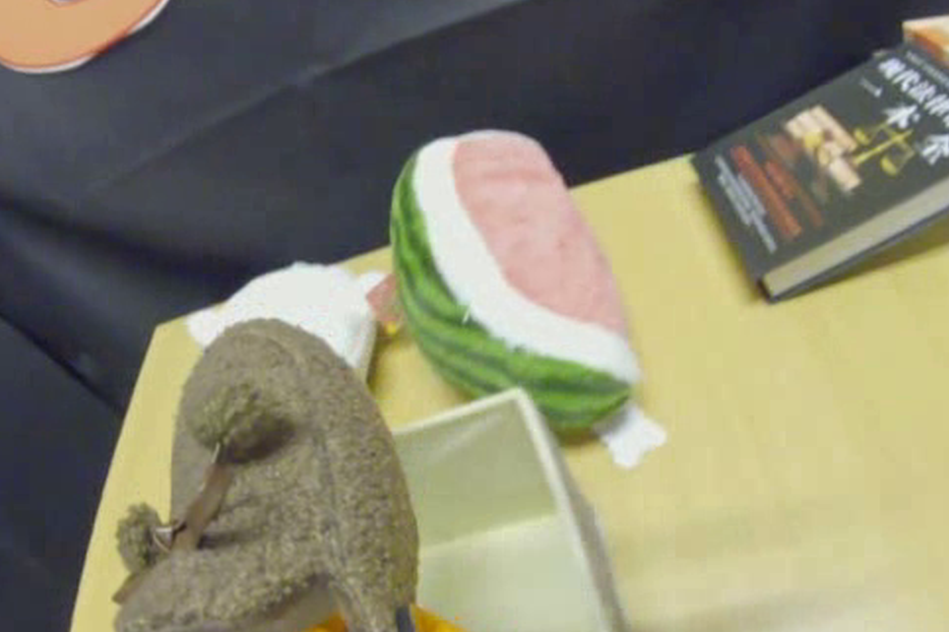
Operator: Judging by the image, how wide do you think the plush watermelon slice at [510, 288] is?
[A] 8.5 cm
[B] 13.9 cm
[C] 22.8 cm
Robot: [B]
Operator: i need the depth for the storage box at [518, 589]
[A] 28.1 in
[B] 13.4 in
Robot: [B]
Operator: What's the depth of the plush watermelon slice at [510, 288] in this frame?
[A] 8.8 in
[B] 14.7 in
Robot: [B]
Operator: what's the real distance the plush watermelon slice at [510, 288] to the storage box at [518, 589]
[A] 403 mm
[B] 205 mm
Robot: [B]
